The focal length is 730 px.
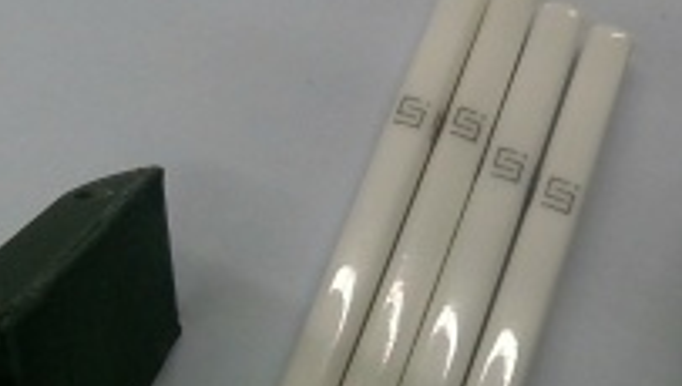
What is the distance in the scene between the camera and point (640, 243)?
10.3 centimetres

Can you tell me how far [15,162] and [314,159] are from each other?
0.151 ft

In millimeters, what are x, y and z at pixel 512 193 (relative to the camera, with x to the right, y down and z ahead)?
(24, 0, 100)

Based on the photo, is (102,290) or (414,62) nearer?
(102,290)

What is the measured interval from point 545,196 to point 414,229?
19 millimetres

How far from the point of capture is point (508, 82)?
109 millimetres

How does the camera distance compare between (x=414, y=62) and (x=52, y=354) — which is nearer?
(x=52, y=354)

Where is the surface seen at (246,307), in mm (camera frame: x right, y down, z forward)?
(-13, 16, 104)

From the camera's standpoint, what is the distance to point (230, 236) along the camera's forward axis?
0.358 ft

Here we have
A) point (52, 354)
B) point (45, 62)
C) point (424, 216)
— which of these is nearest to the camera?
point (52, 354)

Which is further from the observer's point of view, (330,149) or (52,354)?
(330,149)

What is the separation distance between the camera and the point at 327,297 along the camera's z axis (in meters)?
0.097

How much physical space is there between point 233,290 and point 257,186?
1.6 cm

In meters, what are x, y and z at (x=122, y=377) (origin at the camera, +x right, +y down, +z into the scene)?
(-0.022, 0.019, 0.079)

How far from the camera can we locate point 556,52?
4.31 inches

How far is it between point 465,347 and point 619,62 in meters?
0.050

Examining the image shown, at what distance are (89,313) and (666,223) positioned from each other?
0.079m

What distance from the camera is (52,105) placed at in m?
0.121

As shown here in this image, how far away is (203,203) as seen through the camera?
112 mm

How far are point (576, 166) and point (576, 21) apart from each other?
0.085 feet

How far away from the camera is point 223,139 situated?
0.116m

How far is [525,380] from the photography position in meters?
0.097

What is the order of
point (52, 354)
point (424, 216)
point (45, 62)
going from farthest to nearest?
point (45, 62) > point (424, 216) > point (52, 354)
